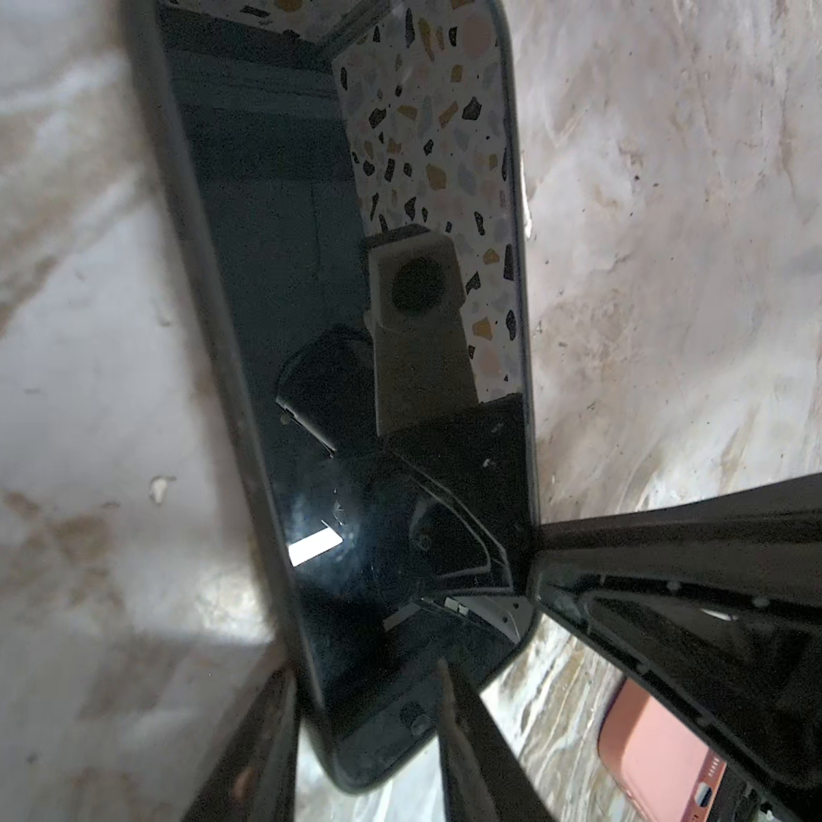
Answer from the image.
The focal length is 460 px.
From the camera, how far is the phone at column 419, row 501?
10.9 centimeters

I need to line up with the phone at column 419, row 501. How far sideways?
right 1.3 centimeters

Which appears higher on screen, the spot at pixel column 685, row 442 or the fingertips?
the spot at pixel column 685, row 442

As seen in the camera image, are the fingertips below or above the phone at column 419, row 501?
below

